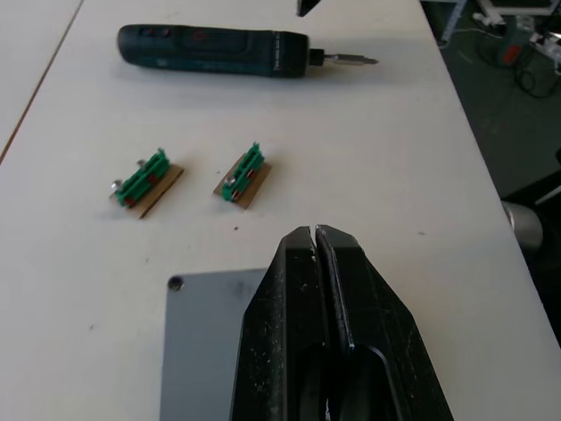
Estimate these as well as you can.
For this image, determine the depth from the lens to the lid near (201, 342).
154 mm or so.
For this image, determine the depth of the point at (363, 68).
349 mm or so.
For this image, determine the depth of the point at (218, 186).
263 mm or so.
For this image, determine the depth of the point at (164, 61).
310 mm or so.
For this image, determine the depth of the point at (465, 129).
325 mm or so.
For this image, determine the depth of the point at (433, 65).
365 mm or so.
